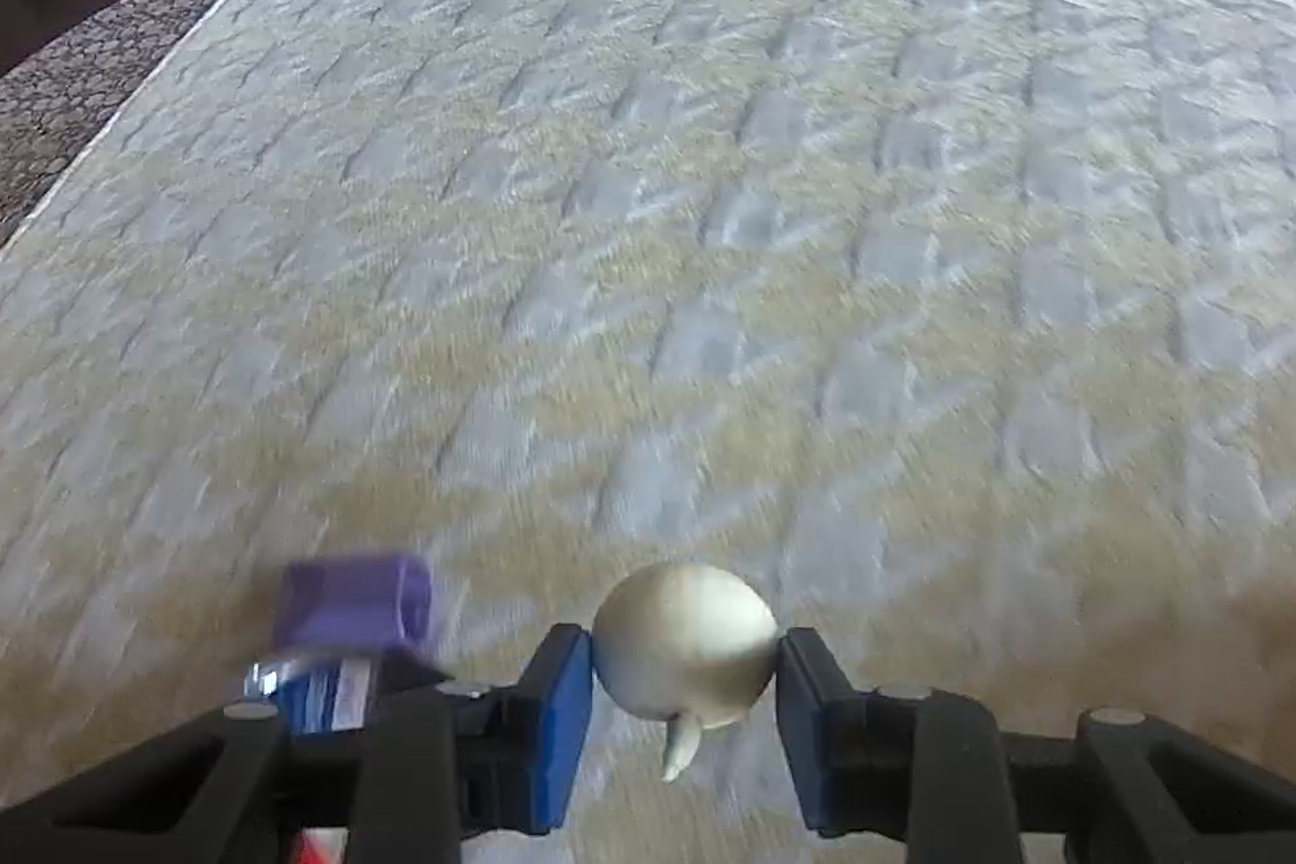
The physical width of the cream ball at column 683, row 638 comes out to 2.5 centimetres.
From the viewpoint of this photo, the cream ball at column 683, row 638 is 12.9 centimetres away.
